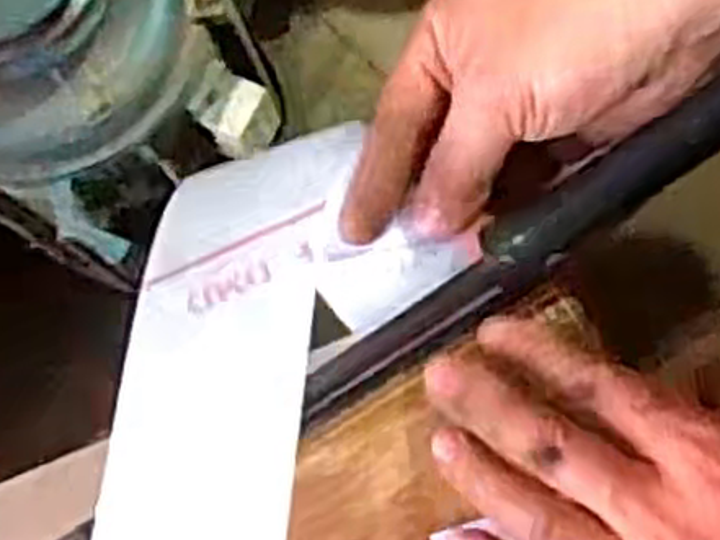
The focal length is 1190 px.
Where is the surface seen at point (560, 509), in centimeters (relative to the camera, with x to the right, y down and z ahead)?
(6.0, 7.0, 35.6)

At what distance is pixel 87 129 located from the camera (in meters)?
0.435

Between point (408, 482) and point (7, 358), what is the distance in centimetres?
28.5

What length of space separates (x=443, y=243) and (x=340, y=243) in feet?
0.117

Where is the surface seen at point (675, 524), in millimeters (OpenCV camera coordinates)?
(90, 72, 343)

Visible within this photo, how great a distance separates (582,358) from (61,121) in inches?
8.00

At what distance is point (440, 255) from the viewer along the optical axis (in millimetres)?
405

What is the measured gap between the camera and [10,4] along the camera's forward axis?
39.5cm

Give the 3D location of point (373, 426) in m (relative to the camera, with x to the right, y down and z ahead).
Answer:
(0.005, 0.052, 0.408)

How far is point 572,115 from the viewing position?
370 millimetres

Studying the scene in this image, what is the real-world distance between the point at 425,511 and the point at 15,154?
0.192 m

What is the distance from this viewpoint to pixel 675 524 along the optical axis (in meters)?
0.343

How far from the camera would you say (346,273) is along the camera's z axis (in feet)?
1.365

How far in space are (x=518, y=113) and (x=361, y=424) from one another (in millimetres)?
118

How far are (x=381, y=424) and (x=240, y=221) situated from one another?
0.084 m

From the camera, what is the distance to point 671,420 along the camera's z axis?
0.352 meters

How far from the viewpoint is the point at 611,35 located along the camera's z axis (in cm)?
35.6

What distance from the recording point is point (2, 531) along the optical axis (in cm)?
44.6
